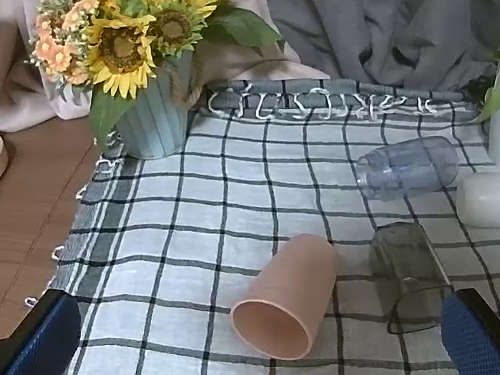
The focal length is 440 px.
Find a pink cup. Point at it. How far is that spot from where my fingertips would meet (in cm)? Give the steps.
Where the fingertips would meet: at (259, 282), depth: about 13.1 cm
Pink cup: at (286, 304), depth: about 33.5 cm
Ahead = object depth - fingertip depth = 33.5 - 13.1 = 20.4 cm
Right of the fingertips: about 2.1 cm
Down from the fingertips: about 7.3 cm
Straight-line distance = sqrt(ahead^2 + right^2 + down^2) = sqrt(20.4^2 + 2.1^2 + 7.3^2) = 21.8 cm
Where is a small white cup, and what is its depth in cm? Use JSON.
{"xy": [487, 199], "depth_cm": 46.2}
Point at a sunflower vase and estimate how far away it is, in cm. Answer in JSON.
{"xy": [150, 118], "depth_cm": 58.4}
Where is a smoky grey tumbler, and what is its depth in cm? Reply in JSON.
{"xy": [405, 275], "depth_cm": 43.6}
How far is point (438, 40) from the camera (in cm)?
60.9
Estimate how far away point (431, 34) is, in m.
0.61
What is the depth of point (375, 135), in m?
0.67
